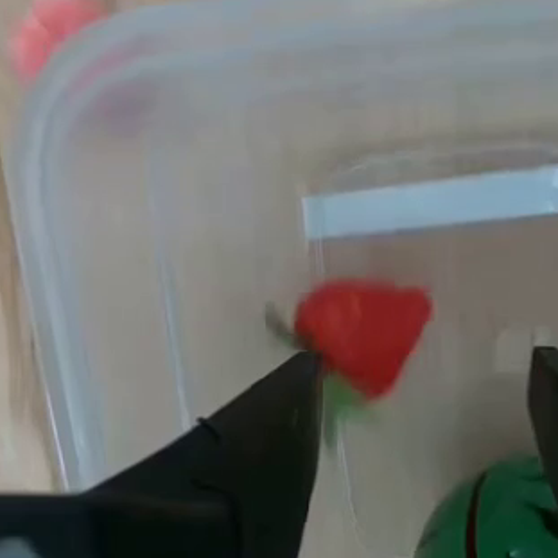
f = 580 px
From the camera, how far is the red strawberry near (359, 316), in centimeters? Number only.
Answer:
15.7
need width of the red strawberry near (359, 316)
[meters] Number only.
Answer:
0.033
